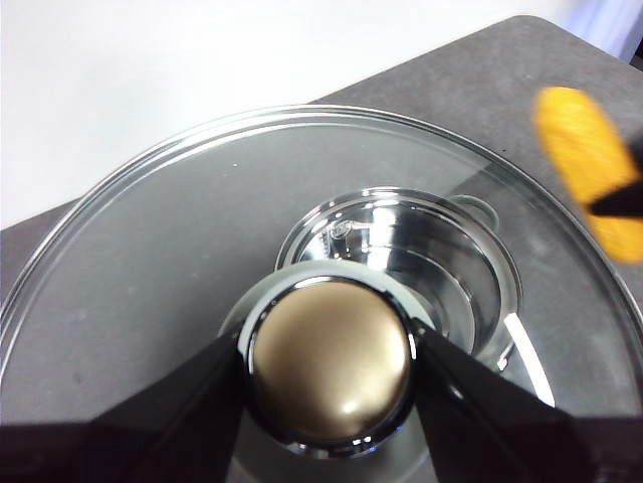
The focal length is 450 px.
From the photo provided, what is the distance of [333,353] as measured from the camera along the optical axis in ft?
0.325

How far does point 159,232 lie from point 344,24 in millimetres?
453

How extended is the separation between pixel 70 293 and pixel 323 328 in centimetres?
60.6

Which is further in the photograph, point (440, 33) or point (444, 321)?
point (440, 33)

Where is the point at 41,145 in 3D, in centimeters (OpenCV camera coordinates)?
(-38.4, -12.9, 61.3)

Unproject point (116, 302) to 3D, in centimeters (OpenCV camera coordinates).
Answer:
(-27.5, 7.8, 59.2)

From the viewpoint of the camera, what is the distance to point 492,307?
456 mm

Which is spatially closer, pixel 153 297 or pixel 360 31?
pixel 153 297

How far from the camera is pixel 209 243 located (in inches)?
25.47

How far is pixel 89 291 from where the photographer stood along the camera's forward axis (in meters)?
0.604

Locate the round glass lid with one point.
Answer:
(151, 263)

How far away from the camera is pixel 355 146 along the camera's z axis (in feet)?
2.486

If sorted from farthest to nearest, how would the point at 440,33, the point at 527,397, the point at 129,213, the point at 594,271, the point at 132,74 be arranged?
the point at 440,33
the point at 129,213
the point at 132,74
the point at 594,271
the point at 527,397

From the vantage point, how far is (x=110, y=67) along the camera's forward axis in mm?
597

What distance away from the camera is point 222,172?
0.730 metres

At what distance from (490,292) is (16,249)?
2.083 feet

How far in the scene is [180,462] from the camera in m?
0.081

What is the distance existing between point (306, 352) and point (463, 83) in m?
0.867
